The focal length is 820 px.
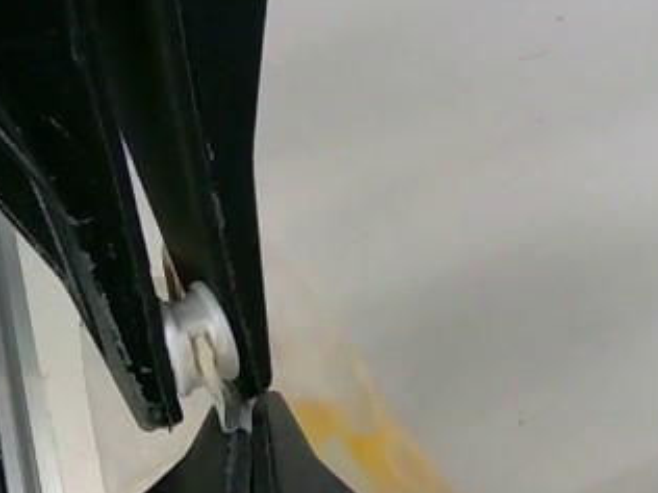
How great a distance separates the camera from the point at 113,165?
0.331ft

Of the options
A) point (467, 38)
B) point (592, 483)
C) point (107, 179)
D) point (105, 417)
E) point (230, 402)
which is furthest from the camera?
point (467, 38)

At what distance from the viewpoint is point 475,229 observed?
0.425 m

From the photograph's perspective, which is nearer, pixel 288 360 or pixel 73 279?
pixel 73 279

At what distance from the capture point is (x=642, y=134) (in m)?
0.443

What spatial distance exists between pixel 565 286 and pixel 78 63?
342mm

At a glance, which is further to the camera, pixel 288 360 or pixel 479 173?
pixel 479 173

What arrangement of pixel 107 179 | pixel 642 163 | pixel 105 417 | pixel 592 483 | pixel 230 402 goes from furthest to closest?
pixel 642 163, pixel 105 417, pixel 592 483, pixel 230 402, pixel 107 179

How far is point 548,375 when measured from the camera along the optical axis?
0.380 metres

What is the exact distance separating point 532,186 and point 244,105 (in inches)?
13.66

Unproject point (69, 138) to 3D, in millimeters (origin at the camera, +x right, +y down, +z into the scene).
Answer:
(-31, -13, 97)

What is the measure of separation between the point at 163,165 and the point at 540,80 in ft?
1.272

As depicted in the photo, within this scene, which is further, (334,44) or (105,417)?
(334,44)

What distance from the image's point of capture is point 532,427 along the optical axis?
0.369 meters

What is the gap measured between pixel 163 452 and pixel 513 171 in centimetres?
23.1

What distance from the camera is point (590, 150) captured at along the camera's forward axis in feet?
1.447

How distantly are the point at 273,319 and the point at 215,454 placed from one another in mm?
306

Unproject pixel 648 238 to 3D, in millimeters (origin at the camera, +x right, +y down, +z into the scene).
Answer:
(154, -3, 410)

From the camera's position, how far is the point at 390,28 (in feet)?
1.658

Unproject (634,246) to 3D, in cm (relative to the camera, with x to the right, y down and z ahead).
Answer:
(14.7, 0.1, 40.9)

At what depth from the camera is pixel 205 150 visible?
0.351 ft

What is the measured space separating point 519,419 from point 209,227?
0.289 metres

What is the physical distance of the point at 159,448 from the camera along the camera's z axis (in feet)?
1.264
